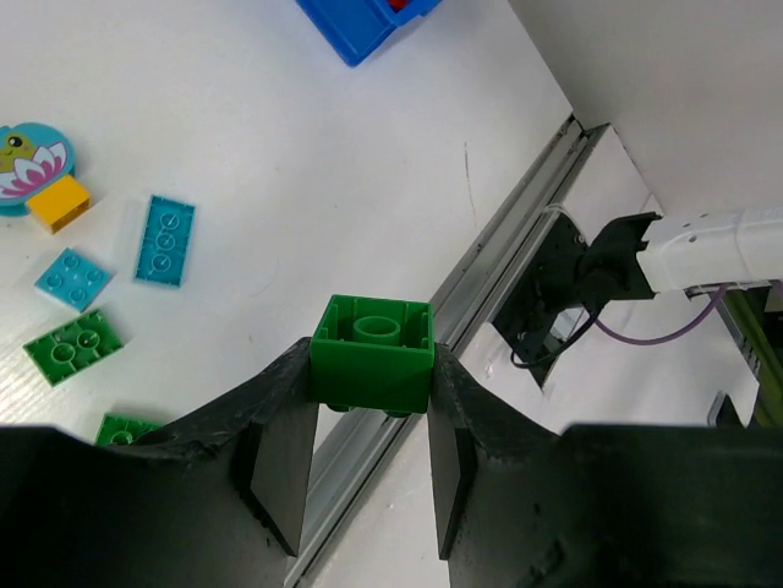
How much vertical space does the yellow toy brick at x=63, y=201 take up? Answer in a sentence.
As it sits, the yellow toy brick at x=63, y=201 is 1.2 inches tall.
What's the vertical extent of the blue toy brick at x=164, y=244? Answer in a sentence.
In this pose, the height of the blue toy brick at x=164, y=244 is 0.8 inches.
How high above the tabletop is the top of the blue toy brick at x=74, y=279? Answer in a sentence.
Measured up from the tabletop, the highest point of the blue toy brick at x=74, y=279 is at 0.9 inches.
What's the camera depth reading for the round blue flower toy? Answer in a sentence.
From the lens, the round blue flower toy is about 11.9 inches away.
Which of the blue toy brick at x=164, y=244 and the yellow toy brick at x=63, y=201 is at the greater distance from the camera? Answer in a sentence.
Measured from the camera, the farther of the blue toy brick at x=164, y=244 and the yellow toy brick at x=63, y=201 is the blue toy brick.
